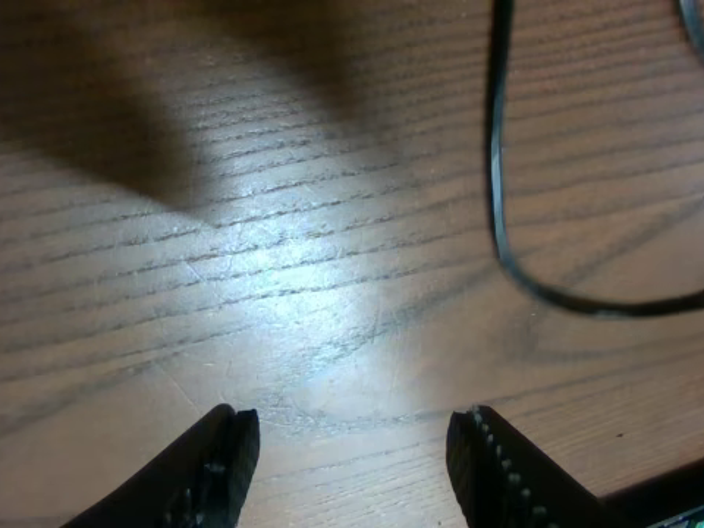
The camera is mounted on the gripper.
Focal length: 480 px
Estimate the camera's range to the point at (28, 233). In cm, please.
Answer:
11.2 cm.
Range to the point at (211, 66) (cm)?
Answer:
Looks like 10.4 cm.
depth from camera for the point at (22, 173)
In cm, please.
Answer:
10.5 cm.
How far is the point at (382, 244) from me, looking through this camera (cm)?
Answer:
About 14.1 cm from the camera.
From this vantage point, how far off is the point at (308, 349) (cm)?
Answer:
Somewhere near 15.5 cm.
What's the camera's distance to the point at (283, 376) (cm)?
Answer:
The depth is 15.9 cm.
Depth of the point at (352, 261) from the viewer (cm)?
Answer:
I'd estimate 14.2 cm.
